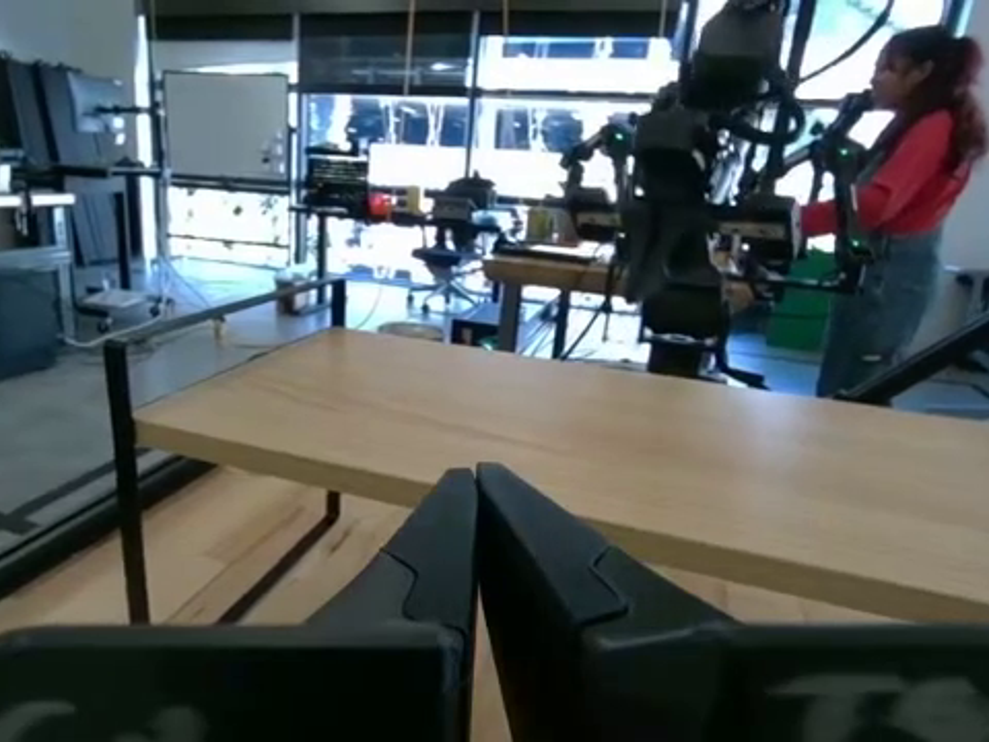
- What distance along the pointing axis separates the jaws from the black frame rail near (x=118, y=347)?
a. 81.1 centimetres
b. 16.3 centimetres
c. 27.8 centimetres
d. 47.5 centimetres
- b
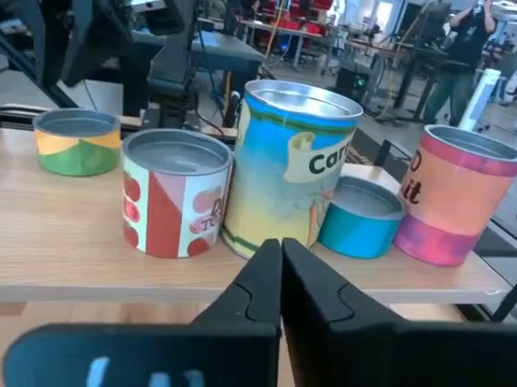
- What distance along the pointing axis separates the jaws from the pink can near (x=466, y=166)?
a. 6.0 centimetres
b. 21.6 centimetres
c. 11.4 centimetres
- c
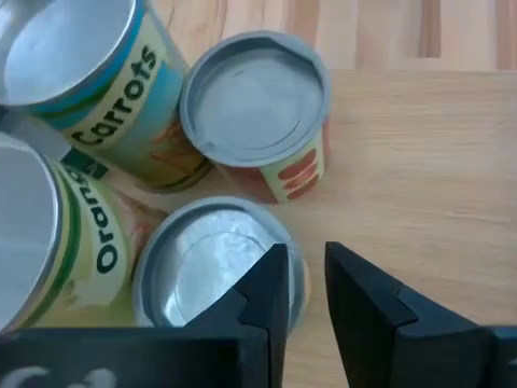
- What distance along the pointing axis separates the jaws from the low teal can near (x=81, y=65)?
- 2.0 centimetres
